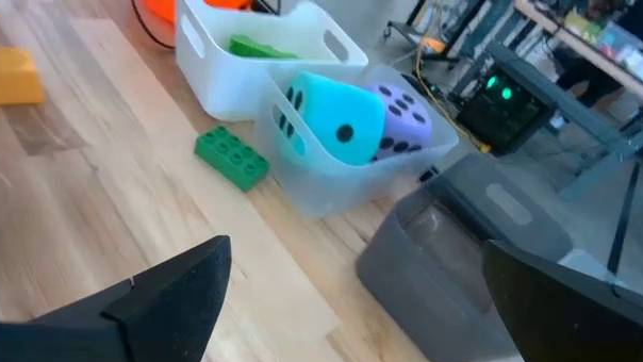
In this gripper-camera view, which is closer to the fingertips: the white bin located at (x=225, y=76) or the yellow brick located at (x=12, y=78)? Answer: white bin
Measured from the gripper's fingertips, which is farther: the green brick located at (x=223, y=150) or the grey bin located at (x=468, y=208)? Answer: grey bin
